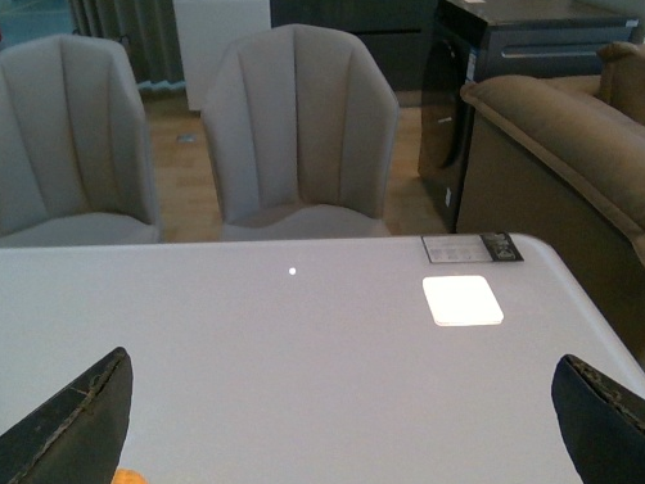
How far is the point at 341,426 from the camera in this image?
1.667 feet

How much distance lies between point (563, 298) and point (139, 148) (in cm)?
94.7

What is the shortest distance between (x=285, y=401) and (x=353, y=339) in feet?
0.41

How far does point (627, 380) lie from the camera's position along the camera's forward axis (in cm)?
57.3

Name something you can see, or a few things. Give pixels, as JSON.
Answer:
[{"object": "sofa", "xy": [582, 159]}]

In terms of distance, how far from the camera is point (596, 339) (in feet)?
2.07

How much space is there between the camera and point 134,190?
125.5 cm

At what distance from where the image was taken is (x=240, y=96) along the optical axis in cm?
118.4

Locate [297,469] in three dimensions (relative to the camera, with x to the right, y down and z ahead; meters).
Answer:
(-0.023, 0.209, 0.463)

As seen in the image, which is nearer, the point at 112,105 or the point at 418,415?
the point at 418,415

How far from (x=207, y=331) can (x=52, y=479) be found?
0.58 m

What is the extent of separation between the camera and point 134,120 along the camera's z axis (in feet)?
3.80

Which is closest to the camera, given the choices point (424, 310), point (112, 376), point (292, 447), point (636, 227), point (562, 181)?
point (112, 376)

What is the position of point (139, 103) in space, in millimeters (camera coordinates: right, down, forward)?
(-421, -319, 1163)

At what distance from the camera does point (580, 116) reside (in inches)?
49.96

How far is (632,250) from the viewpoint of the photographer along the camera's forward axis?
1.07 m

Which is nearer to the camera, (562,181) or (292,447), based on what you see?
(292,447)

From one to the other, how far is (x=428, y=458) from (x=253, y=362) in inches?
8.57
